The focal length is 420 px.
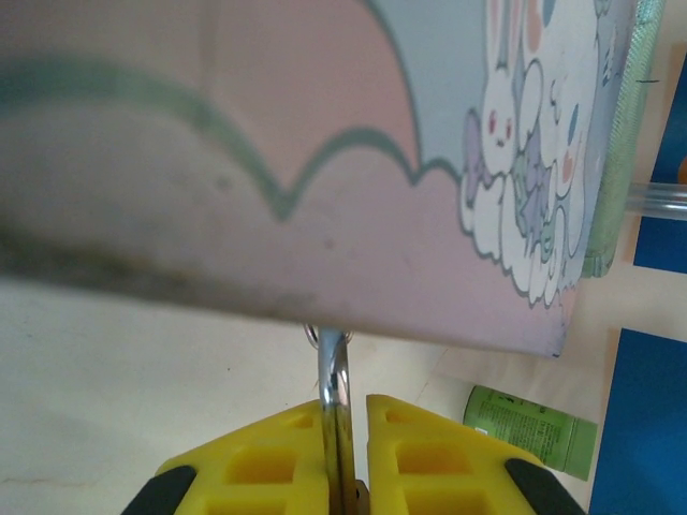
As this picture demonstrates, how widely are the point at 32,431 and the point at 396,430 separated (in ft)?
0.233

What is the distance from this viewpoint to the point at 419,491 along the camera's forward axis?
5.8 centimetres

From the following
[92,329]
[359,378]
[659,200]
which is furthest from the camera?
[659,200]

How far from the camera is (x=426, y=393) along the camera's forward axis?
0.289m

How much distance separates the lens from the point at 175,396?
11.0 cm

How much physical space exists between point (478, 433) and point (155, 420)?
80mm

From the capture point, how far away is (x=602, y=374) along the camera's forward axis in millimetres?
598

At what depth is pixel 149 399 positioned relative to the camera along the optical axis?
4.08 inches

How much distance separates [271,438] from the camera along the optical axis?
7.1 cm

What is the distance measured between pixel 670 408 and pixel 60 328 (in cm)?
70.2

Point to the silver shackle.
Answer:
(334, 370)

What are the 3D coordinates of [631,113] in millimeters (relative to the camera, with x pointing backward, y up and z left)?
(-224, 77, -155)

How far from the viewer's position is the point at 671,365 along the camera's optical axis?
0.576m

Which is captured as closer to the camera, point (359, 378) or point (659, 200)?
point (359, 378)

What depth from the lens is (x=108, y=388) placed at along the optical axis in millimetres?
94

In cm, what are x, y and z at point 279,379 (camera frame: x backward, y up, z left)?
(-14.7, -4.3, 2.2)

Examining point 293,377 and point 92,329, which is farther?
point 293,377

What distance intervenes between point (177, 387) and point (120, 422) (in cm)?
1.6
